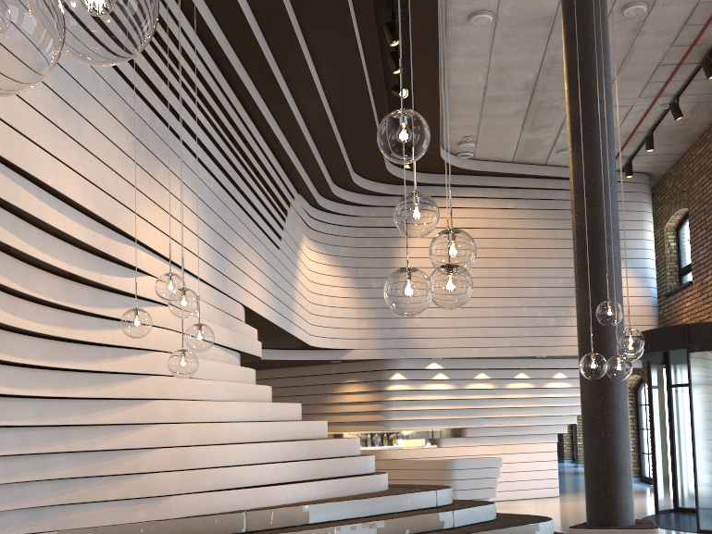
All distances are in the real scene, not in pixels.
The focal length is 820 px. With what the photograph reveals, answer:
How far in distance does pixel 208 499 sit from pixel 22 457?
1.51m

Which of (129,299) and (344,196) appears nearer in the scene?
(129,299)

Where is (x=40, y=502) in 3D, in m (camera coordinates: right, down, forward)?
(-2.12, 1.57, 5.41)

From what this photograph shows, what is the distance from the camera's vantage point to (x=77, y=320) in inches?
210

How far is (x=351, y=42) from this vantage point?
9.35 m

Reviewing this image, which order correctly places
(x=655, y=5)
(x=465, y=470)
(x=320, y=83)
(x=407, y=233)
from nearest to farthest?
(x=407, y=233) < (x=655, y=5) < (x=320, y=83) < (x=465, y=470)

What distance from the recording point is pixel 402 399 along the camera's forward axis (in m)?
14.6

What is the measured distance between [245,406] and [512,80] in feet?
21.2

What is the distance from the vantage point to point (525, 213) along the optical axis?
1500cm

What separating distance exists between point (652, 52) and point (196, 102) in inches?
239

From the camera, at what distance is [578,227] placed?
6.64 m

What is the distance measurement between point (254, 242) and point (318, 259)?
4469 millimetres

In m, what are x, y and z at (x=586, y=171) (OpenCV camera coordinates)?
(1.86, -0.77, 6.65)

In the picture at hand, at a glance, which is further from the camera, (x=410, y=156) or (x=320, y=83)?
(x=320, y=83)

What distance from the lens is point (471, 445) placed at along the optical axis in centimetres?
1533

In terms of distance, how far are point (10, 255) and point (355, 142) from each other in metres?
8.39

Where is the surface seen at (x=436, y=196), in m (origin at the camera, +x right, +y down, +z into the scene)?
(1.44, -1.24, 14.78)

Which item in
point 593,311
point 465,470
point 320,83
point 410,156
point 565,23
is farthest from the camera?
point 465,470

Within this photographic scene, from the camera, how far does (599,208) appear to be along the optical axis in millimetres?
6567

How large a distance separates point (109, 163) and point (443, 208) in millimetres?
9955

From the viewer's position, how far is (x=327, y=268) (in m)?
14.1

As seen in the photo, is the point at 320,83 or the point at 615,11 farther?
the point at 320,83

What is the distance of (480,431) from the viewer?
1539cm
